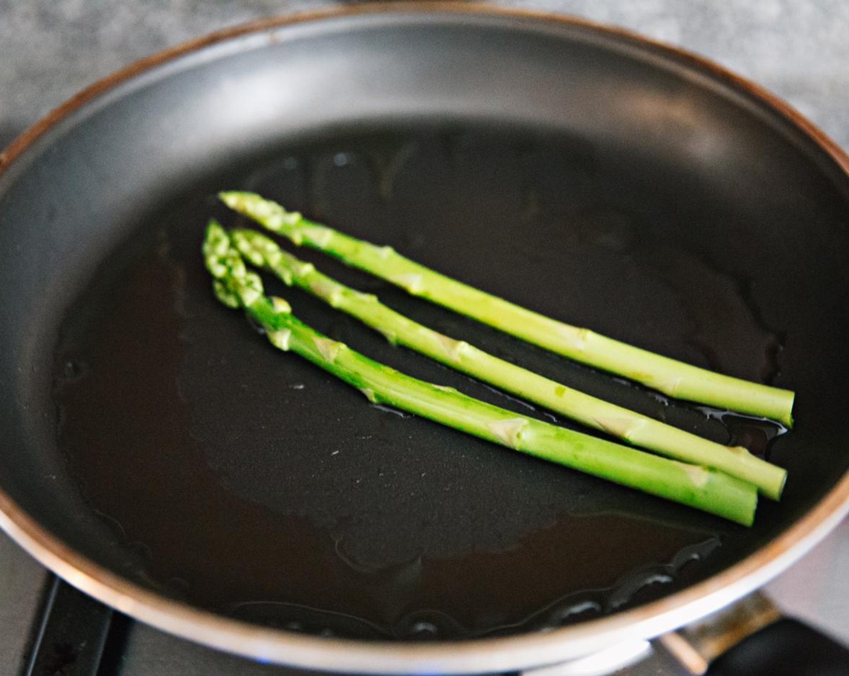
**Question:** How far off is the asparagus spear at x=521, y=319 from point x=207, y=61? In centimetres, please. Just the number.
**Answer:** 13.6

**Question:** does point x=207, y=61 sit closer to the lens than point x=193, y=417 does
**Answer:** no

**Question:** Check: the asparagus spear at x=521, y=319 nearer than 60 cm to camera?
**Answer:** yes

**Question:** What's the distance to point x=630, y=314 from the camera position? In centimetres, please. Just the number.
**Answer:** 35.5

